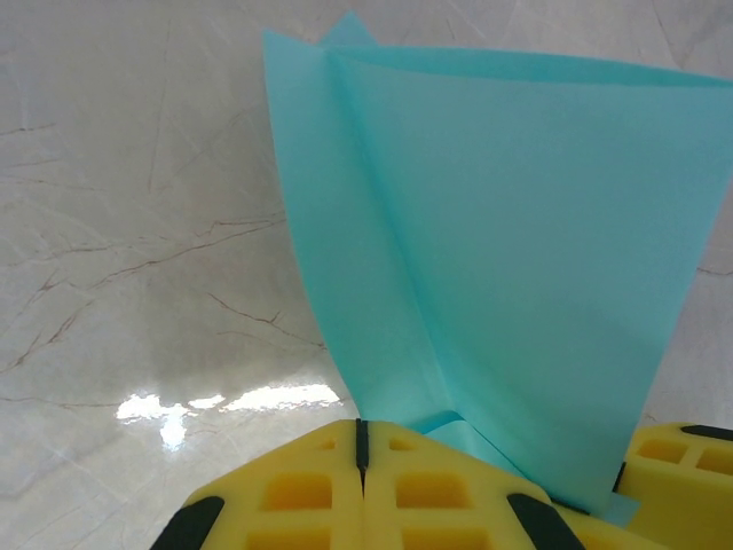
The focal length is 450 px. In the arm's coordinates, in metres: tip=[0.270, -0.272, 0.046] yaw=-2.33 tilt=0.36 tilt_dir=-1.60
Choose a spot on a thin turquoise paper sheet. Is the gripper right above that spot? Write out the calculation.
Thin turquoise paper sheet: pixel (502, 211)
Where the gripper would land: (333, 385)
Offset right in the image ≈ 0.030 m
Offset up in the image ≈ 0.048 m
Image right, in the arm's axes = (cos(yaw), sin(yaw)) = (cos(-2.33), sin(-2.33)) = (-0.688, -0.725)
Image up, in the arm's axes = (-sin(yaw), cos(yaw)) = (0.725, -0.688)
Move = offset right × image right + offset up × image up = 0.030 × (-0.688, -0.725) + 0.048 × (0.725, -0.688) = (0.014, -0.055) m
Target = tip + move = (0.270, -0.272) + (0.014, -0.055) = (0.284, -0.327) m
Length of the move = √(0.014² + (-0.055)²) = 0.057 m
Lined up (within 0.02 m)? 0.057 ≥ 0.02, so no
